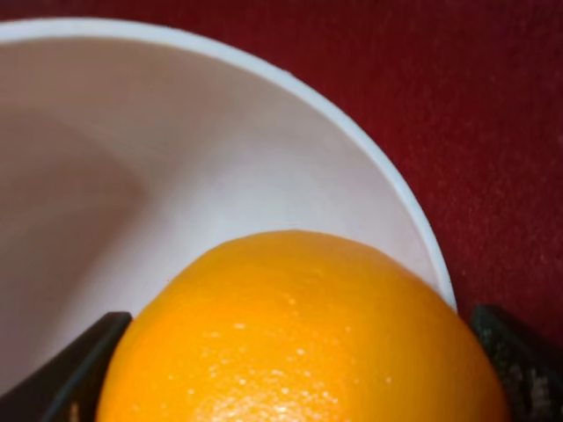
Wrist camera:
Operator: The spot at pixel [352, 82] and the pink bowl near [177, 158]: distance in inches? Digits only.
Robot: 2.5
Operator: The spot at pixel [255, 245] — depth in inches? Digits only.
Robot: 3.6
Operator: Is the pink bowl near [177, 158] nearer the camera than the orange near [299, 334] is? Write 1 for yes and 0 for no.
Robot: 0
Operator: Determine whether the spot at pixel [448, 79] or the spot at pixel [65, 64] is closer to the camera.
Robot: spot at pixel [65, 64]
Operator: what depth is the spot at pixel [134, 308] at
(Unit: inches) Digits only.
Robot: 6.5
